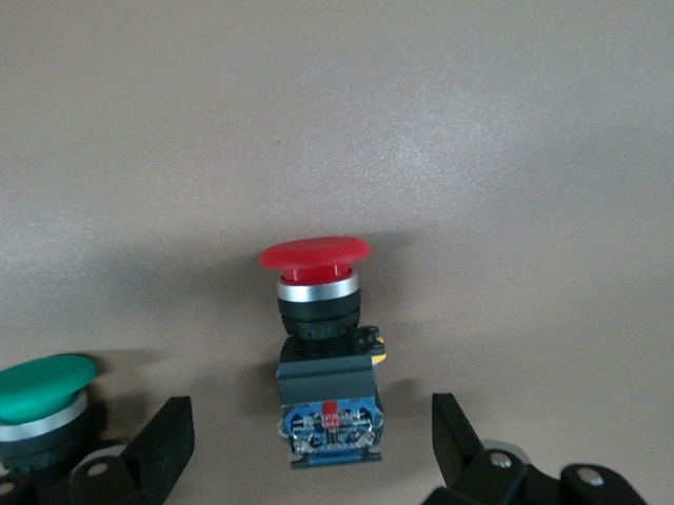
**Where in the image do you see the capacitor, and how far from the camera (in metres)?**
capacitor not visible

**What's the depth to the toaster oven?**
can't see any toaster oven

